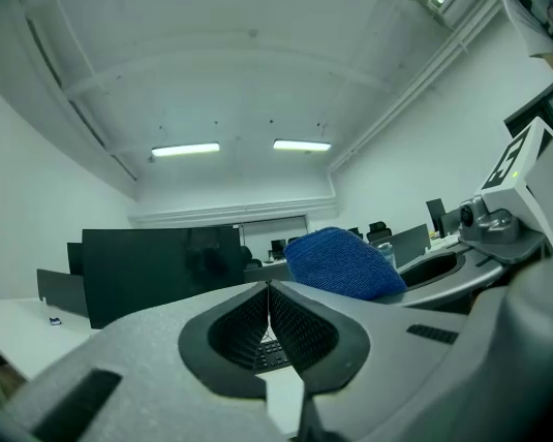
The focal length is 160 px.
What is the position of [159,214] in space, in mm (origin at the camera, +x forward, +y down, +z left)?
(3101, -103, 2736)

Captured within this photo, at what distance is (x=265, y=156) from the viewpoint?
3.698m

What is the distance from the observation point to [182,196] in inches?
131.75

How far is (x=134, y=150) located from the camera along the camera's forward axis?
235.7 cm

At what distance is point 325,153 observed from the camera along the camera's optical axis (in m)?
3.857

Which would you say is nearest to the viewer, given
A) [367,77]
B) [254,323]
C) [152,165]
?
[254,323]

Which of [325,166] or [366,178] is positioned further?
[325,166]

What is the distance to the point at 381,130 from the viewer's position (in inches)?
100.51

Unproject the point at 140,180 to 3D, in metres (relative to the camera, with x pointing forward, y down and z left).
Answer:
(3.162, -1.010, 3.607)

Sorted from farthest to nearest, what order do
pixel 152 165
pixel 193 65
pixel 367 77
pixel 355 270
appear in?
pixel 152 165 > pixel 367 77 > pixel 193 65 > pixel 355 270

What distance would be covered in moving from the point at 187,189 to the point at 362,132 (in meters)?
4.271

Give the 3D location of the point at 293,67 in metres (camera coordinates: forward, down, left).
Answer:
(1.688, -2.262, -0.300)

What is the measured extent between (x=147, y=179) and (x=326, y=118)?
459.5 centimetres

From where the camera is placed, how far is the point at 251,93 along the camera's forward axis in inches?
80.40

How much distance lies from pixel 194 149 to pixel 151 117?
1080mm

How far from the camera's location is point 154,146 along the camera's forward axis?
2.504 meters

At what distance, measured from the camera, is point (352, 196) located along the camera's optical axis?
3577 mm

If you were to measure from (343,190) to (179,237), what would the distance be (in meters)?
3.997

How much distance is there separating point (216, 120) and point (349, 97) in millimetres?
2594

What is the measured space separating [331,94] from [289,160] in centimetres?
198.4

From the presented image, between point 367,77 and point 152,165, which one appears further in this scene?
point 152,165

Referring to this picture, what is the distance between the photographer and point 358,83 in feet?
6.515

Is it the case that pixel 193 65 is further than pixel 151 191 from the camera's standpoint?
No
